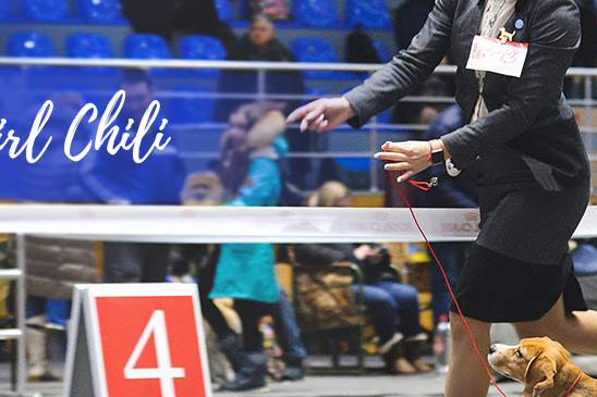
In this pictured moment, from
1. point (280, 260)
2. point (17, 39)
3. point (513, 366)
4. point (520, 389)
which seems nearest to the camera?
point (513, 366)

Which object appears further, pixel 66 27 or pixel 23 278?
pixel 66 27

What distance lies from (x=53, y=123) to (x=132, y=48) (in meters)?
3.42

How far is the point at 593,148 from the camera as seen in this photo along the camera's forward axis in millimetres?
14199

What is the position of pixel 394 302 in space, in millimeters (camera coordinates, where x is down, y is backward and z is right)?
(640, -11395, 589)

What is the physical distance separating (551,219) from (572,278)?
32 centimetres

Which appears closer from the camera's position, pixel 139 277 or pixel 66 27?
pixel 139 277

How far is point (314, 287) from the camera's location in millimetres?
11337

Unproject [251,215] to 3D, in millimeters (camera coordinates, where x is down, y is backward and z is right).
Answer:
(68, -7288, -184)

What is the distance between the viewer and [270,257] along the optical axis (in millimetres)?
10189

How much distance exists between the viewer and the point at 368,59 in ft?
47.6

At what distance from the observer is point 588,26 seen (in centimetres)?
1476

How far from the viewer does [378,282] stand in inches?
456

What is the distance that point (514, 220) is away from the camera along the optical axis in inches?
195

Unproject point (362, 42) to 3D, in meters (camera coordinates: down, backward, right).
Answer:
(-1.23, -14.71, 0.50)

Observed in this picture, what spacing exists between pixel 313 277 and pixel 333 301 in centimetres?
19

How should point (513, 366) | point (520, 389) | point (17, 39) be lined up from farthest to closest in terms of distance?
point (17, 39), point (520, 389), point (513, 366)

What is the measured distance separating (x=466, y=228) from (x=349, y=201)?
5589 mm

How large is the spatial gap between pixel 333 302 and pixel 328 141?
142 centimetres

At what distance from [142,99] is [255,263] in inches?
63.0

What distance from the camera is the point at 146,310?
21.8ft

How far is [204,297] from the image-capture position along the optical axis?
10411 millimetres

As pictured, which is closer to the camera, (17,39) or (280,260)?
(280,260)
